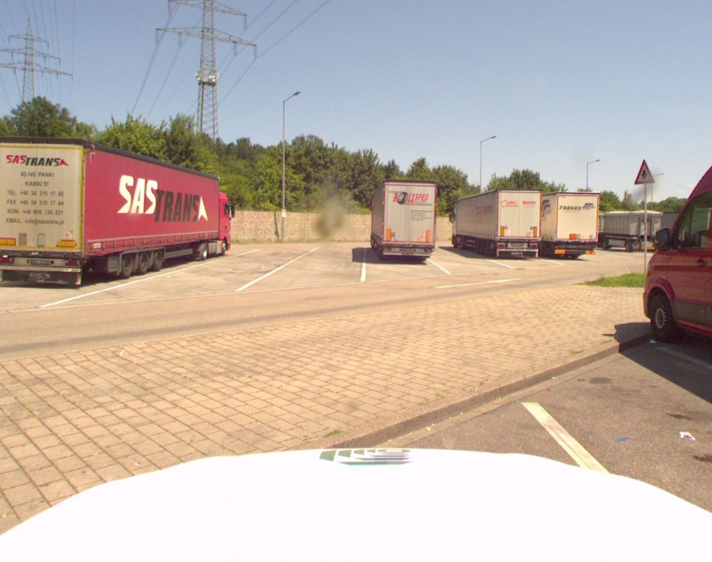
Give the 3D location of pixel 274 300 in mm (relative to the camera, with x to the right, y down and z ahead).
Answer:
(-1919, 429, 13295)

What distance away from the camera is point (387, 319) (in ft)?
30.7

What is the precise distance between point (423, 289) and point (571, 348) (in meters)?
8.52

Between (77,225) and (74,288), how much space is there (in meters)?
1.95

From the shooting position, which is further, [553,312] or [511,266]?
[511,266]

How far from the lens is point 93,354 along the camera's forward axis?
6574mm

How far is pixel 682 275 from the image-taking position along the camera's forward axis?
294 inches

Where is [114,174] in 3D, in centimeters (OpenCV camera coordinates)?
(-724, -317, 1664)

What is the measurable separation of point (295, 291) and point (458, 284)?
508cm

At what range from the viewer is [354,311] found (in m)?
10.3

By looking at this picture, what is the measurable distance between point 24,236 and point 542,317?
13423mm

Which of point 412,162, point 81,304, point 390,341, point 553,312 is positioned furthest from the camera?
point 412,162

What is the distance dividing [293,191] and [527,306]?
144 ft

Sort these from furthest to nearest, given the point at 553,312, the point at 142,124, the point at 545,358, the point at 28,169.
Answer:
the point at 142,124 → the point at 28,169 → the point at 553,312 → the point at 545,358

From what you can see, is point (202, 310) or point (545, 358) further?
point (202, 310)

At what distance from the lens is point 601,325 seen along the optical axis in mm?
8909

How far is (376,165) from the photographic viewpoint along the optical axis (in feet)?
206

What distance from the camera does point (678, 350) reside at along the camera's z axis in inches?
295

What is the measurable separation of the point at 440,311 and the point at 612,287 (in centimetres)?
657

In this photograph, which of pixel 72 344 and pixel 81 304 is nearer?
pixel 72 344

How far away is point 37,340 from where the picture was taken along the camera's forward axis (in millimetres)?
8129

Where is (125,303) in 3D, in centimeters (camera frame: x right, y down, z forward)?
(-540, 49, 1322)

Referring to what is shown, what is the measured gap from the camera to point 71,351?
6656mm
